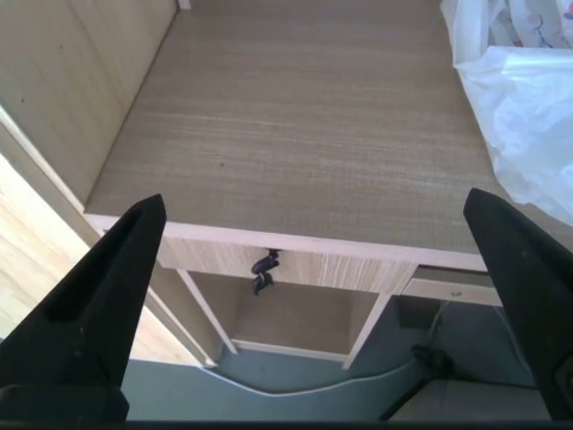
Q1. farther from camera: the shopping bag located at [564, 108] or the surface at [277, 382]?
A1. surface at [277, 382]

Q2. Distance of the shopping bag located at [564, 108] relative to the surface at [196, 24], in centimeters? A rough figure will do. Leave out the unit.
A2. 41

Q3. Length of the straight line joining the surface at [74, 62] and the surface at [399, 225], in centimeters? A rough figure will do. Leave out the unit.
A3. 30

